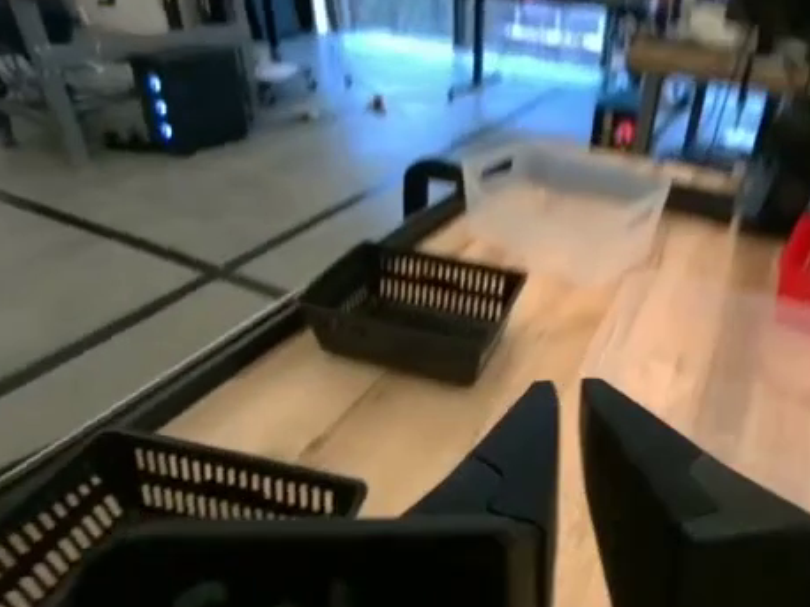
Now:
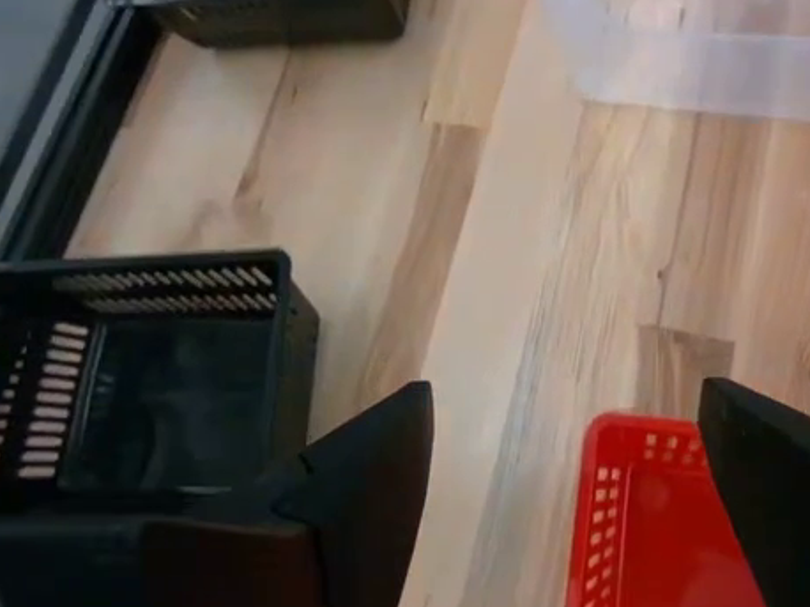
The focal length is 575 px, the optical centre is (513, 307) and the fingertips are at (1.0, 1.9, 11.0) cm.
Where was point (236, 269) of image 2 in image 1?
[312, 487]
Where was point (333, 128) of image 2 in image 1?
[400, 428]
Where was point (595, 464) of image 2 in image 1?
out of view
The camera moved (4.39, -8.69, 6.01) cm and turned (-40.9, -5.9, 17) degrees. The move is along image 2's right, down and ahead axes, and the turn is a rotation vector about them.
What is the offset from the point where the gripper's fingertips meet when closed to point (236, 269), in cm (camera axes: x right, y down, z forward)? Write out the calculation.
Same point in image 1: (312, 487)
Lens distortion: small
With the camera's turn undone = (312, 487) rotated by (40.9, 5.9, -17) degrees = (374, 108)
Disparity in y = 108 - 269 = -161 px
Pixels from centre = 108 - 307 = -199 px
Depth = (focal length * move down - pixels from centre * move ahead) / disparity = (575 * (-8.69) - (-199) * 6.01) / (-161) = (-4996.75 - (-1195.99)) / (-161) = -3800.76 / (-161) = 23.6 cm
Right of the camera = (x - centre x) * depth / focal length = (236 - 513) * 23.6 / 575 = -11.4 cm
Down from the camera = (y - centre y) * depth / focal length = (269 - 307) * 23.6 / 575 = -1.6 cm
From the fingertips = (right, down, depth) - fingertips = (-11.4, -1.6, 23.6) - (1.0, 1.9, 11.0) = (-12.4, -3.5, 12.6) cm
If I closed now, would that point be between the fingertips? no
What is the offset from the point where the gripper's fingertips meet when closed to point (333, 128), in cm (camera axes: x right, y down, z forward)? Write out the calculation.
Same point in image 1: (400, 428)
Lens distortion: small
With the camera's turn undone = (400, 428) rotated by (40.9, 5.9, -17) degrees = (431, 19)
Disparity in y = 19 - 128 = -109 px
Pixels from centre = 19 - 307 = -288 px
Depth = (focal length * move down - pixels from centre * move ahead) / disparity = (575 * (-8.69) - (-288) * 6.01) / (-109) = (-4996.75 - (-1730.88)) / (-109) = -3265.87 / (-109) = 30.0 cm
Right of the camera = (x - centre x) * depth / focal length = (333 - 513) * 30.0 / 575 = -9.4 cm
Down from the camera = (y - centre y) * depth / focal length = (128 - 307) * 30.0 / 575 = -9.3 cm
From the fingertips = (right, down, depth) - fingertips = (-9.4, -9.3, 30.0) - (1.0, 1.9, 11.0) = (-10.4, -11.2, 19.0) cm
If I closed now, would that point be between the fingertips? no
